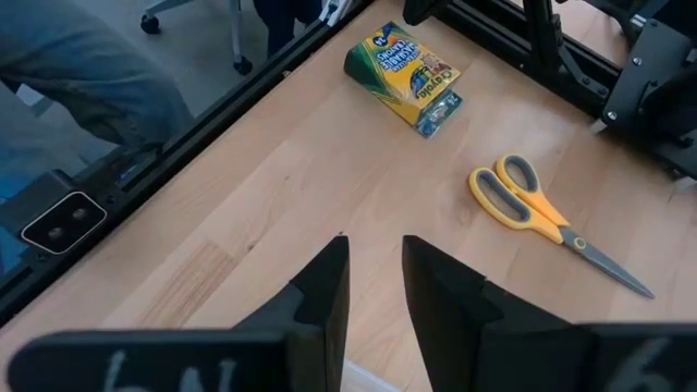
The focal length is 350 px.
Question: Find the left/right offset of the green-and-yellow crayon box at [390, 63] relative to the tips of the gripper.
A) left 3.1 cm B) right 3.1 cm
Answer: B) right 3.1 cm

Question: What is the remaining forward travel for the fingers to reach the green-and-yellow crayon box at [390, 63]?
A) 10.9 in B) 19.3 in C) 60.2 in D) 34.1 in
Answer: A) 10.9 in

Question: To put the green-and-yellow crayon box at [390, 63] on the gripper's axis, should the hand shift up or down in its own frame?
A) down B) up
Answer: B) up

